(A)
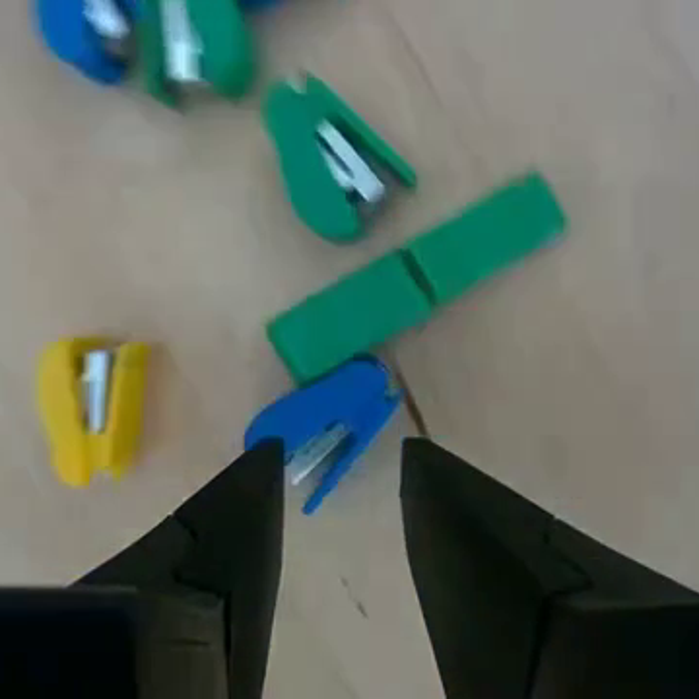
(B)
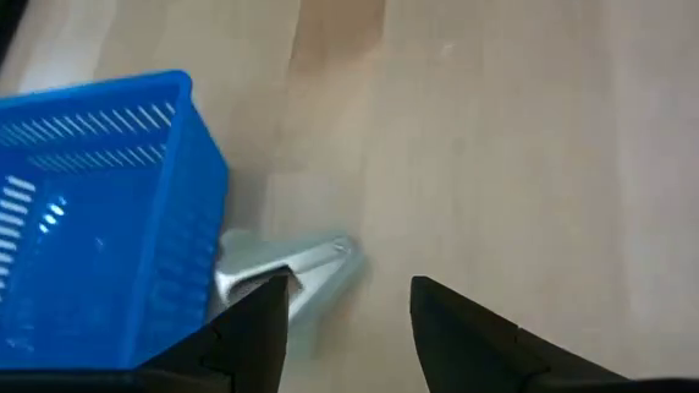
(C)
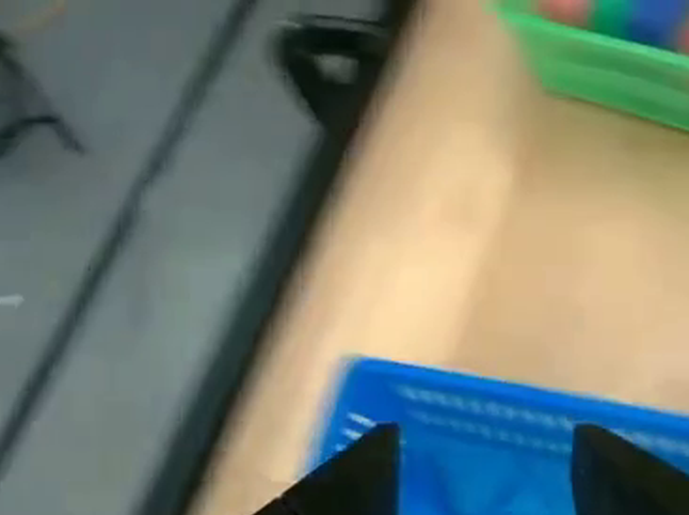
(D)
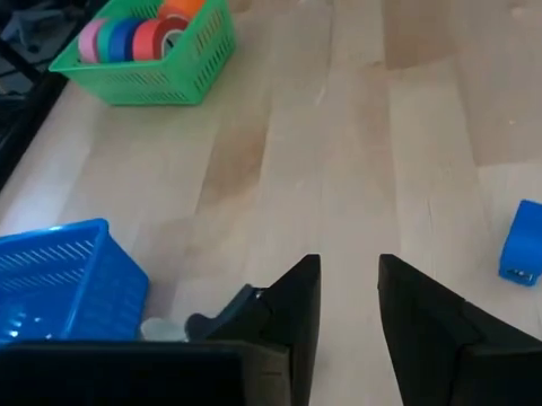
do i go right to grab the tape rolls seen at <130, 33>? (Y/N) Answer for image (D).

N

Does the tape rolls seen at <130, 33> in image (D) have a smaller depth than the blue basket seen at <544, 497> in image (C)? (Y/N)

N

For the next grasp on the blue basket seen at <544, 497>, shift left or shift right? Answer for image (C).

right

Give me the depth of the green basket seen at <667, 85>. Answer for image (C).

about 27.3 centimetres

